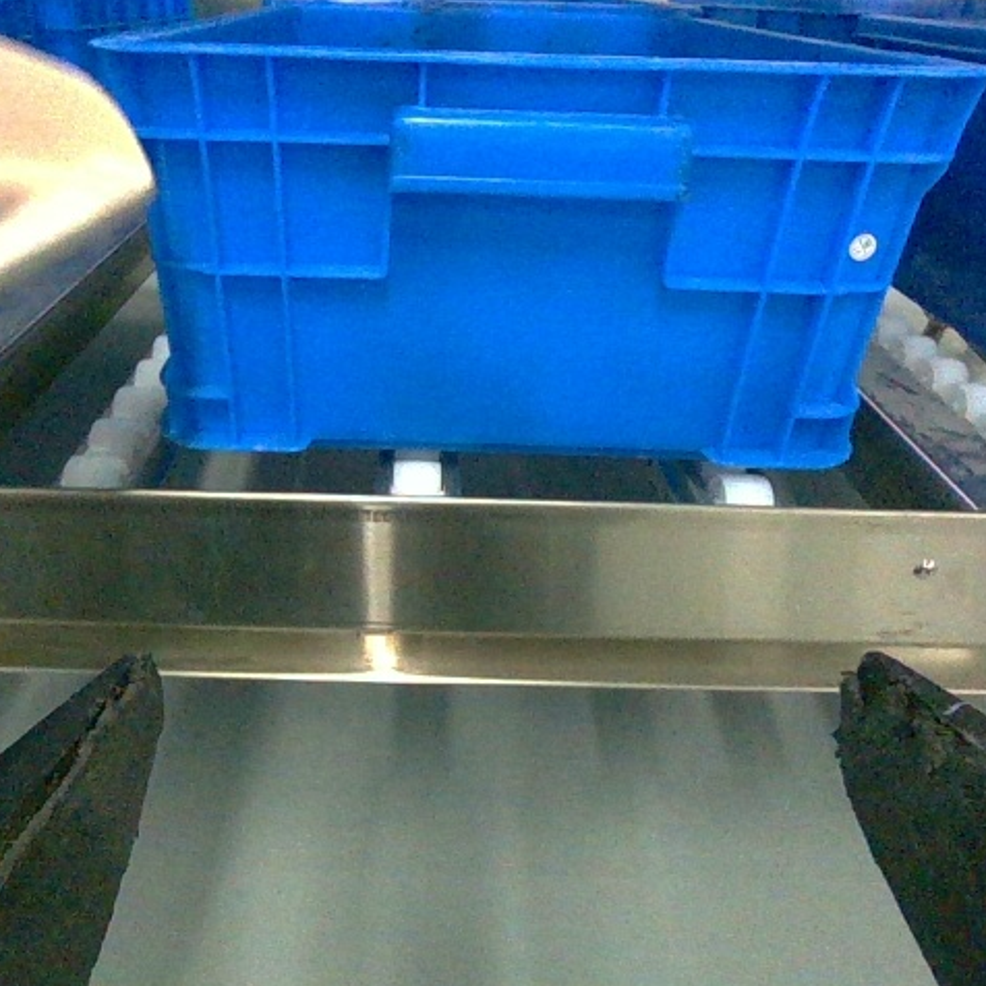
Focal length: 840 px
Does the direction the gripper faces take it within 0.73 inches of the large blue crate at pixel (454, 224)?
yes
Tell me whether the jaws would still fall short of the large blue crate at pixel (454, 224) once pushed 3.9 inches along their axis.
yes
